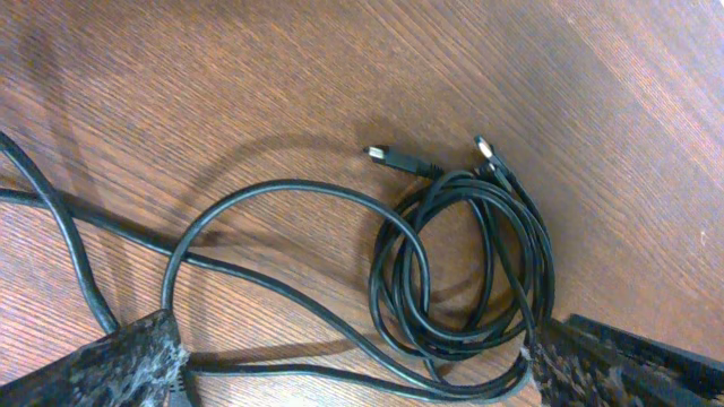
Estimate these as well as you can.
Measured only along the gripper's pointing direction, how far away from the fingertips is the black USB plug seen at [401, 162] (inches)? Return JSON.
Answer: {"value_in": 5.4}
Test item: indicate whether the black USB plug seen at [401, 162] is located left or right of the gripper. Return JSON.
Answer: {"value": "right"}
